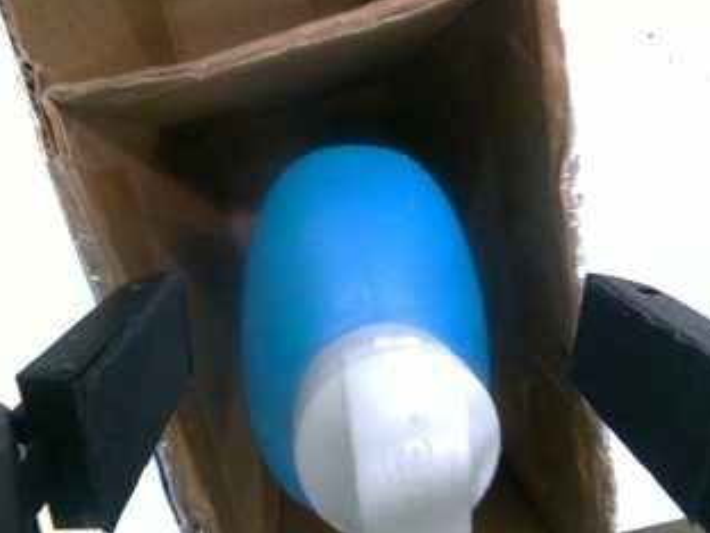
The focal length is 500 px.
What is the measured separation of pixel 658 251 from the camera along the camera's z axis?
0.289 meters

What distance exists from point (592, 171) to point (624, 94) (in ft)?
0.143

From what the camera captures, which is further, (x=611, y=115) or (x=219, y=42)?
(x=611, y=115)

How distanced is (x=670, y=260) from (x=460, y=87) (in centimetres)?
20.1

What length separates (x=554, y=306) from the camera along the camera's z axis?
0.415ft

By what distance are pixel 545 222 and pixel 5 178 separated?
0.263 m

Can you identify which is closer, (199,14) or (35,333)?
(199,14)

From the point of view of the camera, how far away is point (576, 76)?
26.7cm

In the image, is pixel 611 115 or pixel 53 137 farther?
pixel 611 115

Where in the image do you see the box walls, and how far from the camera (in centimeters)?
(533, 162), 13.1 centimeters

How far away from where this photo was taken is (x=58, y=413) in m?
0.062

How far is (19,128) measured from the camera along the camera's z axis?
0.805 ft

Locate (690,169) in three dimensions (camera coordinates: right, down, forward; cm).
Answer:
(18.7, -5.4, 28.3)

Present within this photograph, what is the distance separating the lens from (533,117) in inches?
4.92

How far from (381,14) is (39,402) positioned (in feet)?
0.354

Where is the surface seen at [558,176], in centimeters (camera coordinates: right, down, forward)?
(4.9, -2.2, 12.2)

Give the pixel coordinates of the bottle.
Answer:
[362,299]

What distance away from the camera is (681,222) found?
288mm

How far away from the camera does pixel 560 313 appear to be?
122mm
